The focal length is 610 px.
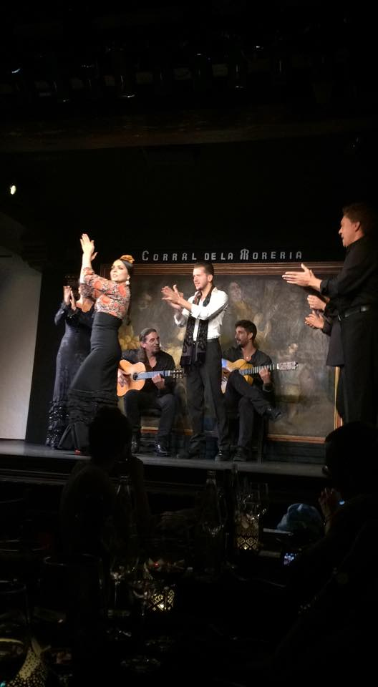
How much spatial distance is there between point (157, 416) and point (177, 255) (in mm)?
2243

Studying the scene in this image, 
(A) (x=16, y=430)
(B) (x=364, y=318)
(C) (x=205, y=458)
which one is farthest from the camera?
(A) (x=16, y=430)

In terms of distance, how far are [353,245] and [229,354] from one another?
10.1 ft

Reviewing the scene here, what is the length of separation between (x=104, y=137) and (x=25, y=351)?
5.30m

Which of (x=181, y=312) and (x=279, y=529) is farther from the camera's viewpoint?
(x=181, y=312)

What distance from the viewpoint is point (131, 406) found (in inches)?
272

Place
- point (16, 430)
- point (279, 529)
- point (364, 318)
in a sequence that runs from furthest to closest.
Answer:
point (16, 430) > point (364, 318) > point (279, 529)

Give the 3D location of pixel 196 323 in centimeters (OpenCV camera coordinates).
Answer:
(8, -20, 628)

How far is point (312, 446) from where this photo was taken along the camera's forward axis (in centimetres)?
722

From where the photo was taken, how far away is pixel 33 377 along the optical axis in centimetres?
814

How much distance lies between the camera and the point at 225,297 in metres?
6.32

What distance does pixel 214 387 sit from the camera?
602cm

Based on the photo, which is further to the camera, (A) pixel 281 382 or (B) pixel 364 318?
(A) pixel 281 382

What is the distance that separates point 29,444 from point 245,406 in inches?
109

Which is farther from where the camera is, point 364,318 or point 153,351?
point 153,351

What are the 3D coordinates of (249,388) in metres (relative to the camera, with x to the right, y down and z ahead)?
(0.67, 0.50, 6.76)

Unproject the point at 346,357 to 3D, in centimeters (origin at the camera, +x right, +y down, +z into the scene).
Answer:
(108, 10, 422)

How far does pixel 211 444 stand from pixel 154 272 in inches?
95.6

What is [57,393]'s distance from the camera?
7.08m

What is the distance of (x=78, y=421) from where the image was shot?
17.7 ft

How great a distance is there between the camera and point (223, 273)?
26.0 ft

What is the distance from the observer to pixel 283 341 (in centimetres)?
763

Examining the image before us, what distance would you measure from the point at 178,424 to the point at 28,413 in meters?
2.14
